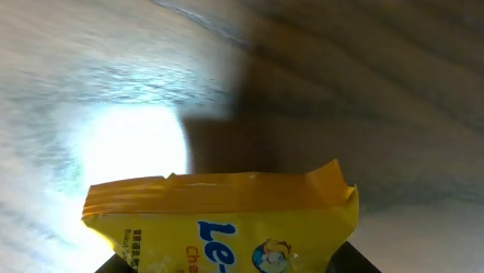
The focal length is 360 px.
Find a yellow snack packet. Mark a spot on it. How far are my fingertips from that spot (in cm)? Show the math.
Where the fingertips would meet: at (230, 255), depth: about 9.5 cm
Yellow snack packet: at (228, 239), depth: about 7.5 cm
Forward = object depth - fingertip depth = 7.5 - 9.5 = -2.0 cm
Right of the fingertips: about 0.0 cm
Down from the fingertips: about -1.1 cm
Distance = sqrt(forward^2 + right^2 + down^2) = sqrt((-2.0)^2 + 0.0^2 + (-1.1)^2) = 2.3 cm
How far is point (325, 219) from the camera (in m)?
0.07
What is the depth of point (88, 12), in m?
0.10
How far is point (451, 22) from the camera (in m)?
0.09
